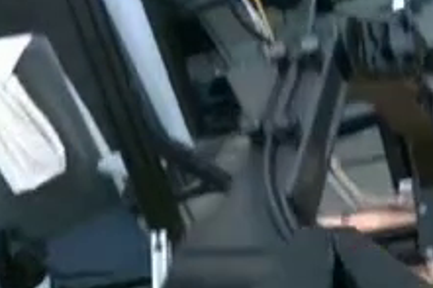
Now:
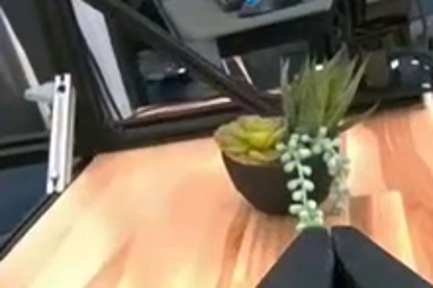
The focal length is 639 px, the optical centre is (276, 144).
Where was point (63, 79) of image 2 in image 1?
[159, 236]
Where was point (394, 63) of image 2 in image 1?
out of view
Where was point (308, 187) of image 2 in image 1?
out of view
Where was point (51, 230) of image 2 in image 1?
out of view
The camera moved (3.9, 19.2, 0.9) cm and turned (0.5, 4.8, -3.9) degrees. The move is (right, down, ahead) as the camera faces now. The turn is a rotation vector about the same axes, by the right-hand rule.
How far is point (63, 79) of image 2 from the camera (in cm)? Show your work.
In image 1: (159, 236)
Lens distortion: small
With the camera's turn undone = (159, 236) rotated by (-0.5, -4.8, 3.9) degrees = (96, 233)
Disparity in y = 233 - 79 = 154 px
Pixels from centre = 233 - 144 = 89 px
Depth = (focal length * move down - pixels from centre * move ahead) / disparity = (639 * 19.2 - 89 * 0.9) / 154 = (12268.8 - 80.1) / 154 = 12188.7 / 154 = 79.1 cm
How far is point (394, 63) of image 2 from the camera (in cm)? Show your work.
In image 1: out of view, so can't triangulate
Estimated depth ≈ 76.1 cm
